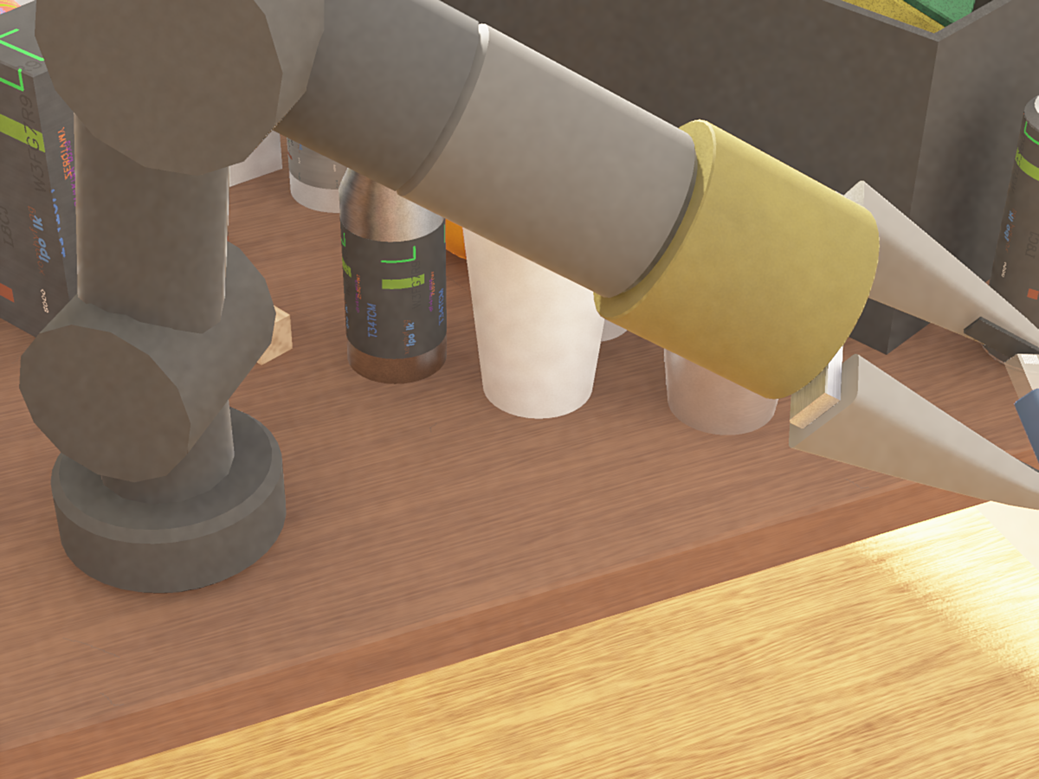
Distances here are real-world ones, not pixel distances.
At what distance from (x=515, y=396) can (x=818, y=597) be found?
92.6 cm

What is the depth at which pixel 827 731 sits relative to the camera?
5.116 feet

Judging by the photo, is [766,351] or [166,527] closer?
[766,351]

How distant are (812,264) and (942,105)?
1.017ft

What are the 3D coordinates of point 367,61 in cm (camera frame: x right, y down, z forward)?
(-4.3, -9.2, 50.1)

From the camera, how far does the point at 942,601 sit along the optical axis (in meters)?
1.695

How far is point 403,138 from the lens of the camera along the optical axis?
0.512 metres

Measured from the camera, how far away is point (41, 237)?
843mm

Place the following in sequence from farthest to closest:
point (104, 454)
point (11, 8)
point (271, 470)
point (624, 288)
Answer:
point (11, 8) → point (271, 470) → point (104, 454) → point (624, 288)

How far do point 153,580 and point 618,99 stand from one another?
1.024 feet

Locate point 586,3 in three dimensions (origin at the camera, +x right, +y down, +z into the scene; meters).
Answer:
(0.035, -0.201, 0.930)

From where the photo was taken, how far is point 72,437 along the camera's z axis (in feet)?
2.329

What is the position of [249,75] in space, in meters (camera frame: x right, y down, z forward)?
(-0.072, -0.084, 0.479)

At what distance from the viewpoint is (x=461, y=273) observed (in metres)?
0.946

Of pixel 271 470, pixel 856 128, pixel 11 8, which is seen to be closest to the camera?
pixel 271 470

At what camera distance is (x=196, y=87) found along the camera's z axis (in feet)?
1.596

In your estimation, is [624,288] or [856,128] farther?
[856,128]

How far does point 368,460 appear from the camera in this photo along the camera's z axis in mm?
818

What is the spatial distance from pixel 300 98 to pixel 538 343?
0.323 metres

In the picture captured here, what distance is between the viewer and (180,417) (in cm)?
68.5

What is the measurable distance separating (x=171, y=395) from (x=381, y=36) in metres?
0.225

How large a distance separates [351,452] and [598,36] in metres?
0.269

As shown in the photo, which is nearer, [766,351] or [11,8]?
[766,351]
